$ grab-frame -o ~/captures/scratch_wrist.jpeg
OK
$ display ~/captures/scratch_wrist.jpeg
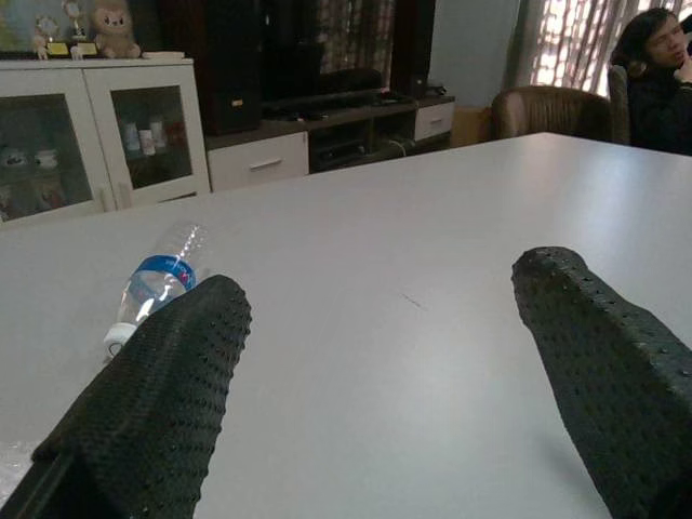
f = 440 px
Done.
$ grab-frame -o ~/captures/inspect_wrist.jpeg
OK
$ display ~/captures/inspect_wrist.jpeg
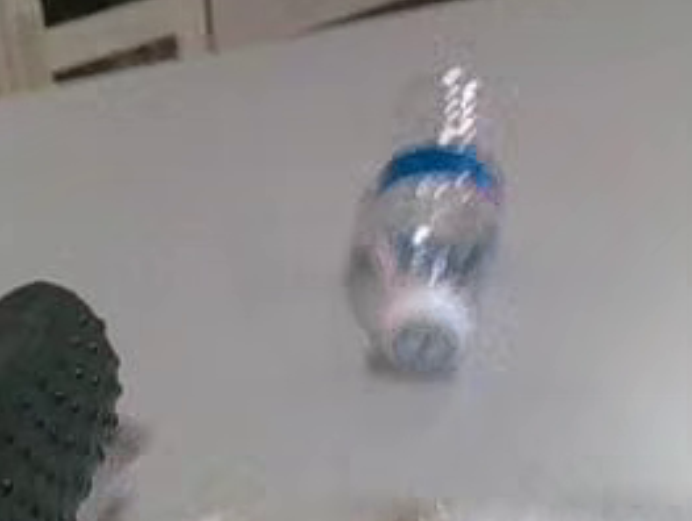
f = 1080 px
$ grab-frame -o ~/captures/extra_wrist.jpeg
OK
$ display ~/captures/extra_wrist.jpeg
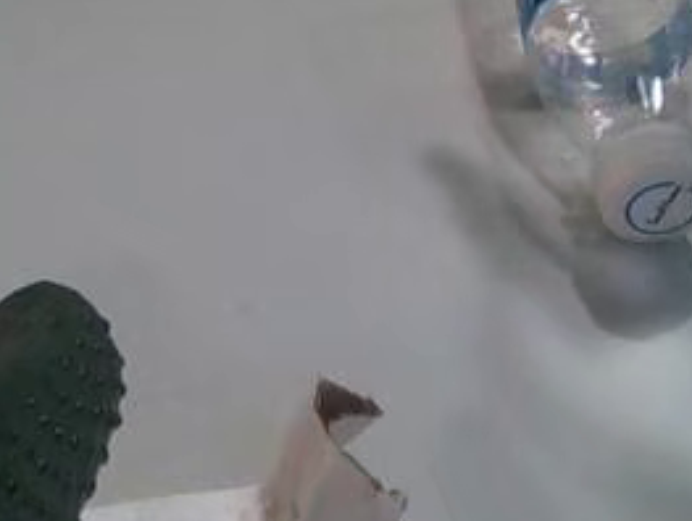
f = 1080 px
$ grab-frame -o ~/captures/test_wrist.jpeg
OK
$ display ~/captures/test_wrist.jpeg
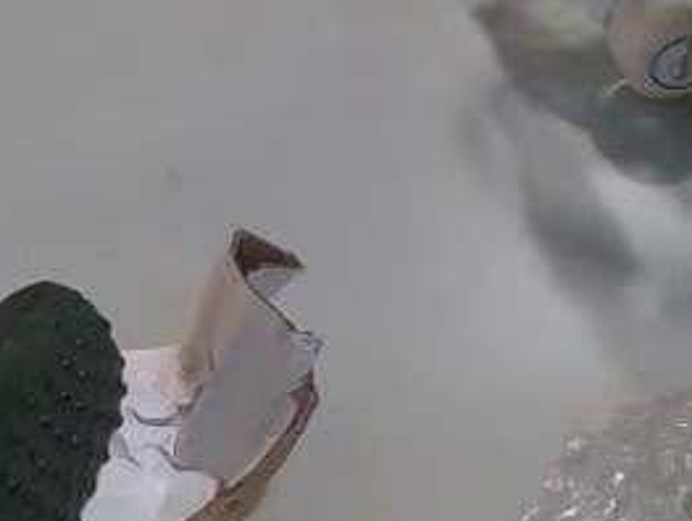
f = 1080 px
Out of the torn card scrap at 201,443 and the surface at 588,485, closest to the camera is the surface at 588,485.
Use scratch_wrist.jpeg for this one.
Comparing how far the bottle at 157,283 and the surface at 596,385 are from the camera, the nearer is the surface at 596,385.
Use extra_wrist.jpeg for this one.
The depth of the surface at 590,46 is 29.9 centimetres.
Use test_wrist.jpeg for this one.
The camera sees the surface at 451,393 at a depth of 22.0 centimetres.
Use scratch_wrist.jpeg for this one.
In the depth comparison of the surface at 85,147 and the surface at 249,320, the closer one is the surface at 249,320.
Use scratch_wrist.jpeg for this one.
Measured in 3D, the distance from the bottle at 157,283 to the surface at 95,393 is 31.5 centimetres.
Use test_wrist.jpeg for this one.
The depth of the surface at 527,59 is 30.7 centimetres.
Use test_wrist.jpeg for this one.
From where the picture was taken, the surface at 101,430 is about 9.9 centimetres away.
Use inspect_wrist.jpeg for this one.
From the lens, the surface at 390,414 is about 34.8 centimetres away.
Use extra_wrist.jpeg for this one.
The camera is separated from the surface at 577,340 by 26.3 centimetres.
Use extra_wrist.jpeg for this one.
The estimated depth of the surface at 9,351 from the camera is 8.3 centimetres.
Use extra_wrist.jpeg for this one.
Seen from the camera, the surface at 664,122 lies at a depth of 27.6 centimetres.
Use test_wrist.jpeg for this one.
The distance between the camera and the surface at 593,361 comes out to 22.5 centimetres.
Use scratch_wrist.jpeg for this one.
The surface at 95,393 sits 6.2 centimetres from the camera.
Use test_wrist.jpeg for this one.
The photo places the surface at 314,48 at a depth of 31.4 centimetres.
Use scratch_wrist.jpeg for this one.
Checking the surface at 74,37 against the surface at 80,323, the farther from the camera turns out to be the surface at 74,37.
